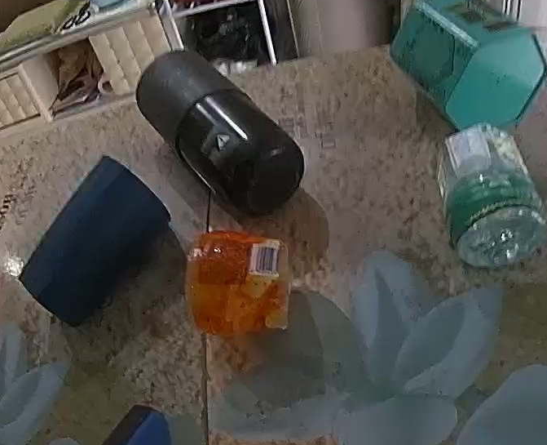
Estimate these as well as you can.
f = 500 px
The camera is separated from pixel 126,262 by 14.6 inches.
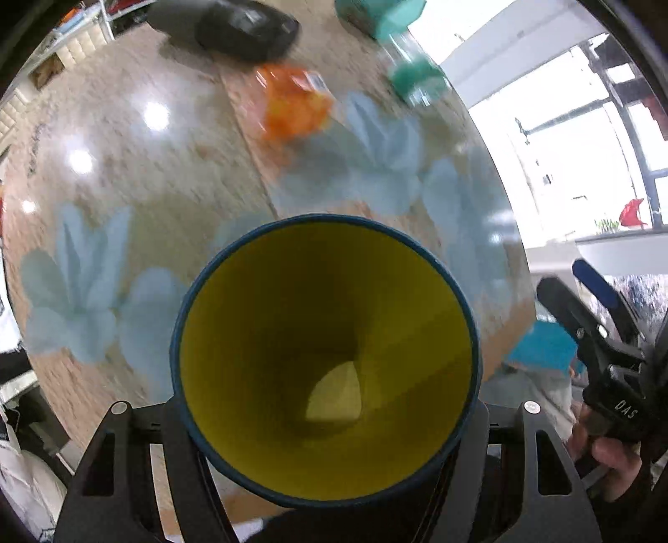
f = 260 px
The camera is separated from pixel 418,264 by 3.0 inches.
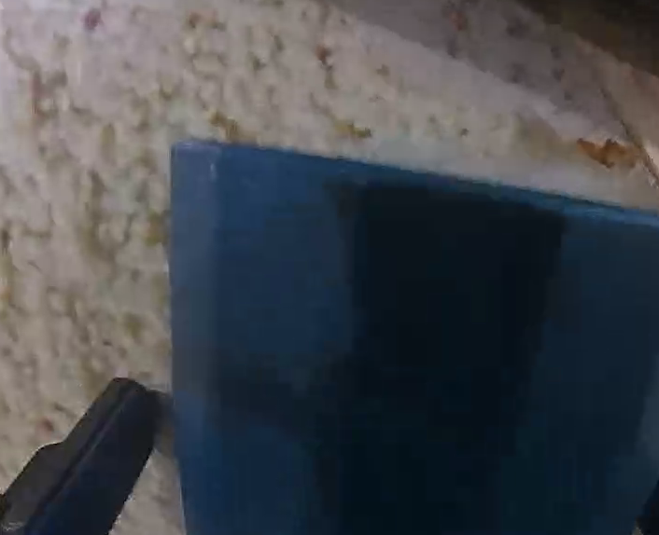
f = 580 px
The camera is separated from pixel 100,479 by 3.6 inches.
